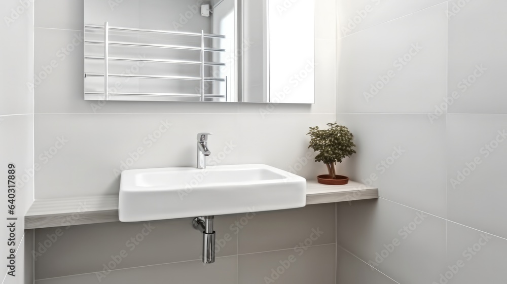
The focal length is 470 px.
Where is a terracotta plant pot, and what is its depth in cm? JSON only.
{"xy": [332, 180], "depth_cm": 184.3}
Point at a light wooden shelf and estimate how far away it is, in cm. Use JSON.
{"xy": [111, 206], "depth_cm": 154.3}
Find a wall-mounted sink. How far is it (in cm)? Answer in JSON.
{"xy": [206, 191], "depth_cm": 144.7}
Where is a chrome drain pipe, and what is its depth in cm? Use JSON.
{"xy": [206, 237], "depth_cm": 163.4}
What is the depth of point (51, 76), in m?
1.656
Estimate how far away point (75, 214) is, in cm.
146.7
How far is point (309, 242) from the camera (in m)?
1.994
